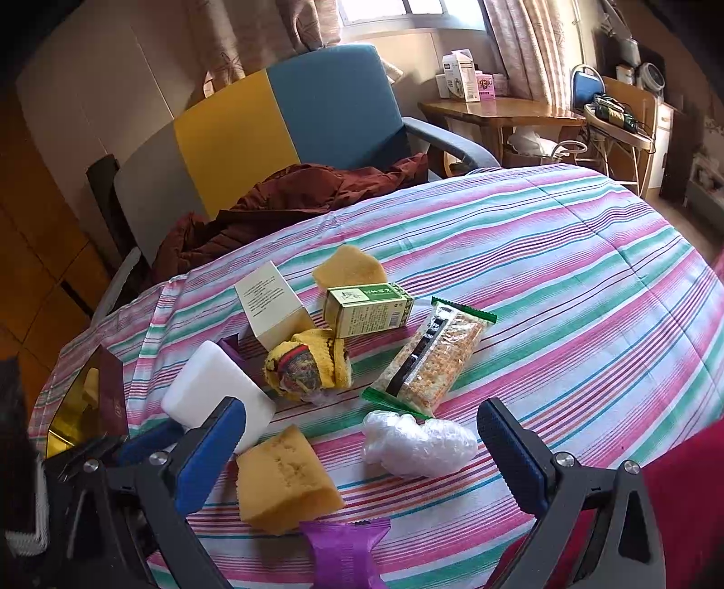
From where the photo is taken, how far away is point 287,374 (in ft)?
0.621

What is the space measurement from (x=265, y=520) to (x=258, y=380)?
143mm

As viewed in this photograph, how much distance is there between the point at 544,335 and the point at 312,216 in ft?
1.353

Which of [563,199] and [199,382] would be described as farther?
[563,199]

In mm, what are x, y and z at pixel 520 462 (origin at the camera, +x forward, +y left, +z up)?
(69, -51, -46)

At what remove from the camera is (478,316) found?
8.54 inches

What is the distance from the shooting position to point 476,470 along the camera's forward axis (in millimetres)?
156

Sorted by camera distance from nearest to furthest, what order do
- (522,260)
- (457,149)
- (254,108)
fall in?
(522,260) → (457,149) → (254,108)

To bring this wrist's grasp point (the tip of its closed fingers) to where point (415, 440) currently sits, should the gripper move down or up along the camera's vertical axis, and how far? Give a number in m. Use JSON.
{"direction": "down", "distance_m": 0.035}

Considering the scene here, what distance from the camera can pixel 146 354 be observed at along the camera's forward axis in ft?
1.091

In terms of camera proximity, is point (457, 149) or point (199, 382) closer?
point (199, 382)

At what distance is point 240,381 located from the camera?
0.177 meters

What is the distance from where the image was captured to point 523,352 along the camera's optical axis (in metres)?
0.201

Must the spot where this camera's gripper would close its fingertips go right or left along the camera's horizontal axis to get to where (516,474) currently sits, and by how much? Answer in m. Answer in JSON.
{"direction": "right", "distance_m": 0.050}

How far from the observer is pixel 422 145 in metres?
1.026

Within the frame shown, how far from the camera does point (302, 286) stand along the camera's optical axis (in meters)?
0.323

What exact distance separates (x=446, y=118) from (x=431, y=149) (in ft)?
0.708

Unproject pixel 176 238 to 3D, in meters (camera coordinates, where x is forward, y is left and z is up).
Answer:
(0.539, 0.438, 0.189)

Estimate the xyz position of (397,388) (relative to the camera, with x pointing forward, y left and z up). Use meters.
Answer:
(0.196, -0.026, -0.051)

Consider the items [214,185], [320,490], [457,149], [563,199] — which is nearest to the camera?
[320,490]

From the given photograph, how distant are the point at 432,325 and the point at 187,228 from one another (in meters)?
0.622

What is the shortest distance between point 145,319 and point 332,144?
741 mm

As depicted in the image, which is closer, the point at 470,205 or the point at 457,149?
the point at 470,205

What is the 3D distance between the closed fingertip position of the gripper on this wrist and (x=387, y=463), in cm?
6.1

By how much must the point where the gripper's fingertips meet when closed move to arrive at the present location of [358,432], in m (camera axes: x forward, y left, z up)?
(0.068, 0.003, -0.050)

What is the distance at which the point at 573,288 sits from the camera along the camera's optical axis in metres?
0.223

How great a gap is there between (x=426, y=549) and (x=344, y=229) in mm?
372
